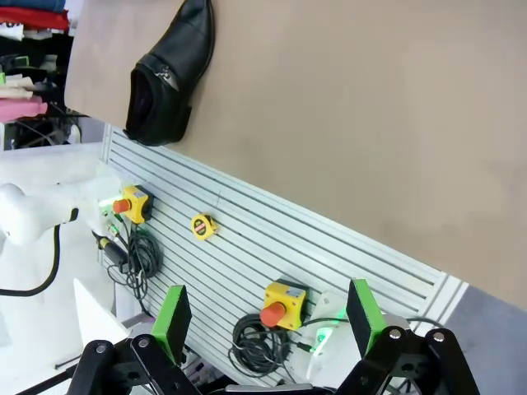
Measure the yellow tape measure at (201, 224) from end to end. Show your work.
Real size ≈ 5.8 cm
Endpoints: (196, 215), (209, 236)
Size in pixels = sqrt((209 - 196)^2 + (236 - 215)^2) = 25 px
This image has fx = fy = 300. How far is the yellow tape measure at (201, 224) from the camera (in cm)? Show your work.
Depth = focal length * real size / size in pixels = 300 * 5.8 / 25 = 69.6 cm
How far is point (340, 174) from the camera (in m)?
0.371
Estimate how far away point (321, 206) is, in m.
0.394
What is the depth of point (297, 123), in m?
0.390
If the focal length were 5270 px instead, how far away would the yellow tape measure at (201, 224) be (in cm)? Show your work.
Depth = focal length * real size / size in pixels = 5270 * 5.8 / 25 = 1222.6 cm
